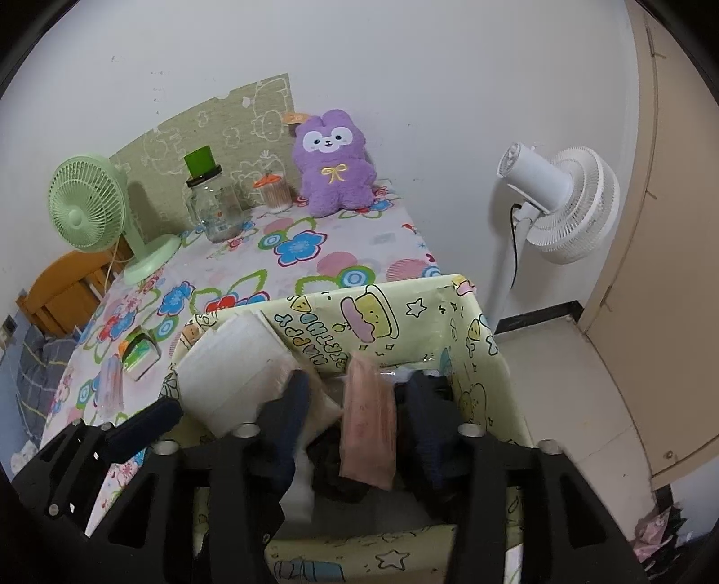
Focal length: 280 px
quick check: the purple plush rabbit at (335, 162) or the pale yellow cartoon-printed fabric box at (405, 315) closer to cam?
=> the pale yellow cartoon-printed fabric box
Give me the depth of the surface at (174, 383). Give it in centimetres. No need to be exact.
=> 14 centimetres
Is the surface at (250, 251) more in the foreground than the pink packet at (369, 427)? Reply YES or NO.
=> NO
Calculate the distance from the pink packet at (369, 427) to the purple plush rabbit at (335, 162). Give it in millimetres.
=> 426 millimetres
